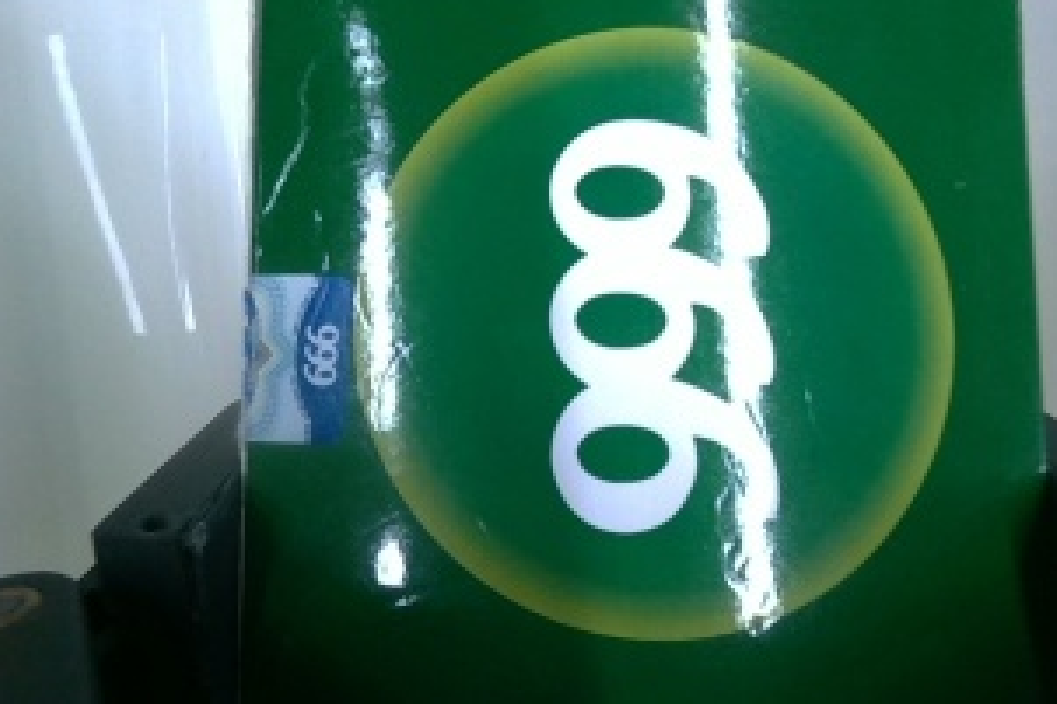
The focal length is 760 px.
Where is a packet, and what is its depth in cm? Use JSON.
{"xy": [645, 460], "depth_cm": 7.3}
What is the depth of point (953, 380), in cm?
7.5
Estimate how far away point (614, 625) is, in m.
0.073
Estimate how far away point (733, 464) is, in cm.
7.4
